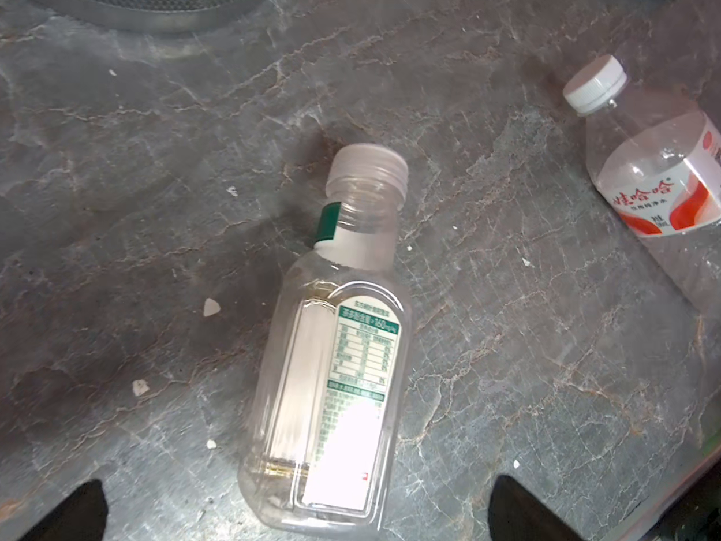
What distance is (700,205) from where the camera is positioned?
0.975 feet

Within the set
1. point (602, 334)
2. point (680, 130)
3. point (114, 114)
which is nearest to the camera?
point (114, 114)

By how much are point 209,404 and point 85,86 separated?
159 mm

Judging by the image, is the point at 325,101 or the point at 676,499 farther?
the point at 676,499

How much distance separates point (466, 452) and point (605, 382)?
0.432 feet

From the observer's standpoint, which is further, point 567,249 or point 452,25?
point 567,249

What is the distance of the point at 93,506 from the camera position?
0.079m

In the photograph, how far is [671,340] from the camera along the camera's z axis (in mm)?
357

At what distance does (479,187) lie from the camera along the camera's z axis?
0.284 m

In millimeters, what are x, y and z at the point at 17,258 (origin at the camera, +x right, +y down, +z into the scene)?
(-154, -5, 151)

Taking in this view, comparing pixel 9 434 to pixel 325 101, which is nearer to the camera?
pixel 9 434

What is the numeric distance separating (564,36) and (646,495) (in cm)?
33.3

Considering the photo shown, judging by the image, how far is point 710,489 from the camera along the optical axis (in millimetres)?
338

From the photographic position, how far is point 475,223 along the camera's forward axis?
0.914ft

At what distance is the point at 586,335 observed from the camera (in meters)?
0.313

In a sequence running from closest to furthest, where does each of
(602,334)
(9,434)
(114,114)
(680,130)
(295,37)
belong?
(9,434)
(114,114)
(295,37)
(680,130)
(602,334)

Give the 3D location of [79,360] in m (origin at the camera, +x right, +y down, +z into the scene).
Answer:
(-0.128, 0.038, 0.159)

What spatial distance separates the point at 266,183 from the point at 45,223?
109 millimetres

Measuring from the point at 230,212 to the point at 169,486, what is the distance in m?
0.130

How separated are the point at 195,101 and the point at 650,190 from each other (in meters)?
0.299

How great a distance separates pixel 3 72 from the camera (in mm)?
157

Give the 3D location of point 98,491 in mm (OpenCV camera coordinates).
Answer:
(-62, 49, 83)

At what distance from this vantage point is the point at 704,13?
1.457ft
